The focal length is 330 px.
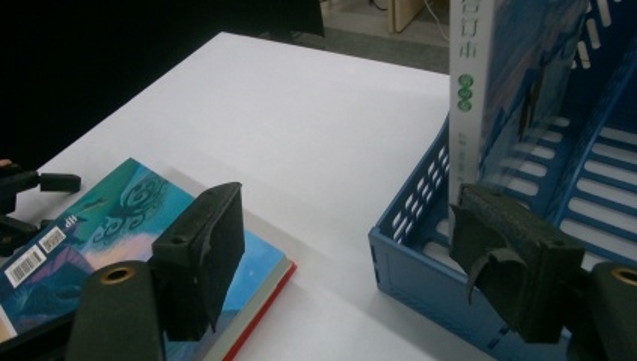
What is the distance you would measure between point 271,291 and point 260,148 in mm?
195

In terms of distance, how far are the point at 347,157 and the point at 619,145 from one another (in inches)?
9.76

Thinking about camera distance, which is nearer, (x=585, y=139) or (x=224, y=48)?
(x=585, y=139)

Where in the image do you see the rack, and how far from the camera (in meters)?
(419, 226), 0.282 meters

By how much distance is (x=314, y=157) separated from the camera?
36.7cm

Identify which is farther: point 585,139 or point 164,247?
point 585,139

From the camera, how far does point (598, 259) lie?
0.239 metres

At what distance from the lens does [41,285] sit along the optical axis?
28.4 cm

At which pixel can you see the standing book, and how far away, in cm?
(481, 91), 15.2 cm

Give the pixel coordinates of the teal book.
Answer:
(113, 218)

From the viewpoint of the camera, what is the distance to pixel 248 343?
25.8 centimetres

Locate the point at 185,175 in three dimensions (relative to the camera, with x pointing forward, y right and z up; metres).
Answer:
(0.396, -0.161, 0.007)

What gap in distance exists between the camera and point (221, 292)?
81mm

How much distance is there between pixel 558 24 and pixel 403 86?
19.8 centimetres

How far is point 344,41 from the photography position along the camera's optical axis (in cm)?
173.3

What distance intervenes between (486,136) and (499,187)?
10.3 cm

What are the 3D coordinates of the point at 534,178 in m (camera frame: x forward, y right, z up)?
(0.289, 0.193, 0.002)

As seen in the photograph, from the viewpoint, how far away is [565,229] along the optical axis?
10.14 inches

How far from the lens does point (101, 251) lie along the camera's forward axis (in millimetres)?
290

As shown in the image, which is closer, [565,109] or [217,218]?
[217,218]
